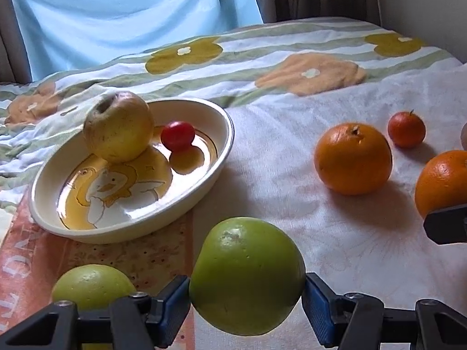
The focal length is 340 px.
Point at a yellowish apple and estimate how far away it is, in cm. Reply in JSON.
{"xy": [120, 124], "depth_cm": 28.9}
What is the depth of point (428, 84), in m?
0.377
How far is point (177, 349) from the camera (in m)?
0.188
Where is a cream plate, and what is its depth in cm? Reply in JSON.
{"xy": [84, 199], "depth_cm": 29.7}
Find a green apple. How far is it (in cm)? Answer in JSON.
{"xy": [247, 281], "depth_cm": 12.3}
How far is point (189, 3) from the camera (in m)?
1.361
